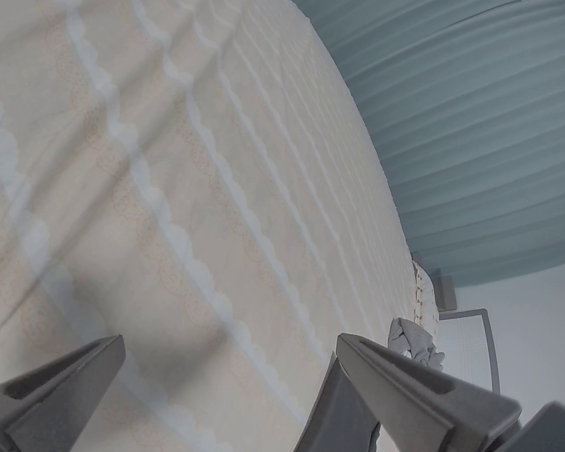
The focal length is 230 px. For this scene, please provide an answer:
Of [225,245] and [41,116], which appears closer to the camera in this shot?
[41,116]

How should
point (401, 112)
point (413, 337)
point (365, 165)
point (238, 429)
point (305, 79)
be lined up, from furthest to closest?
point (401, 112) > point (365, 165) > point (413, 337) > point (305, 79) > point (238, 429)

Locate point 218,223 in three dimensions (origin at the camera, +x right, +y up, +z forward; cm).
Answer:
(-5.0, 0.2, 17.6)

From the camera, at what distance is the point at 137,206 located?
0.122 meters

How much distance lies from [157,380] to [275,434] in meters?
0.144

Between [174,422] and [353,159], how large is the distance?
65.8 cm

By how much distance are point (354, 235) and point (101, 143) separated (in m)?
0.435

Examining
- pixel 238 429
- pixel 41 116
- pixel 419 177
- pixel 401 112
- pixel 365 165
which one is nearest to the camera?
pixel 41 116

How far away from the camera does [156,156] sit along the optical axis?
140mm

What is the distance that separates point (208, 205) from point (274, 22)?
0.564 metres

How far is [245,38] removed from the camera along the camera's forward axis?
11.89 inches

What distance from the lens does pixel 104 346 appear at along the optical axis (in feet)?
0.226

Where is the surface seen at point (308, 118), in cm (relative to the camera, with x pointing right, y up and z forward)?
(5.3, 19.4, 41.0)

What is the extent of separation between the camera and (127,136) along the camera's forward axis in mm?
122

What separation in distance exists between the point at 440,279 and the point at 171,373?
203.2cm

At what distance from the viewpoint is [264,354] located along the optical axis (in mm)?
187

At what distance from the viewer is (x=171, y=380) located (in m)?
0.114

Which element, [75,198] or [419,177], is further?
[419,177]

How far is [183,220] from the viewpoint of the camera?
150 mm

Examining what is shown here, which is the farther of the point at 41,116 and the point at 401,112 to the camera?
the point at 401,112

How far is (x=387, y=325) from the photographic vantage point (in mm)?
579

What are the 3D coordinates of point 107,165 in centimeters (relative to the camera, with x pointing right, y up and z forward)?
(-10.0, 3.6, 10.8)

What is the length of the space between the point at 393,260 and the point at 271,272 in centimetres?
71.1
